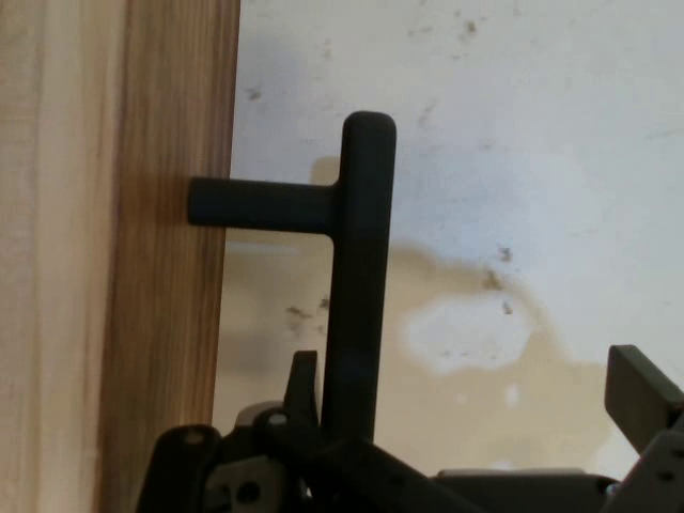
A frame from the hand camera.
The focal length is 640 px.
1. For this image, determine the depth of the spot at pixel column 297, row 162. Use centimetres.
24.6cm
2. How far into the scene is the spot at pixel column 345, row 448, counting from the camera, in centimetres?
11.1cm
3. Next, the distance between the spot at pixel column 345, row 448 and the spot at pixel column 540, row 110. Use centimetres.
17.4cm
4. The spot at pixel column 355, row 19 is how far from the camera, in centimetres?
24.6cm
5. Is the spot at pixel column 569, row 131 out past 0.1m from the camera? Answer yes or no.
yes
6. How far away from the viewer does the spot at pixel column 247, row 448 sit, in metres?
0.128m
